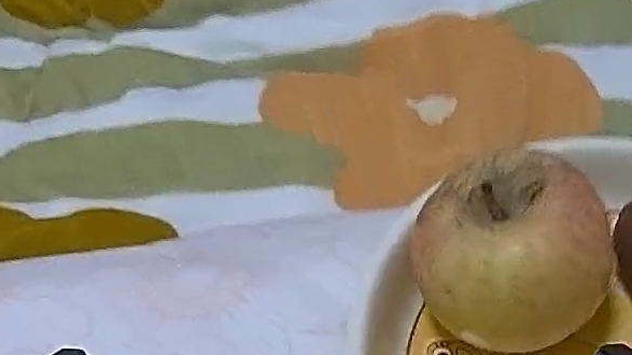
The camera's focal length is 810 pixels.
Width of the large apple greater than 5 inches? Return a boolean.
false
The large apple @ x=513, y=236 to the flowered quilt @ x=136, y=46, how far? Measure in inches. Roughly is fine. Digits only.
24
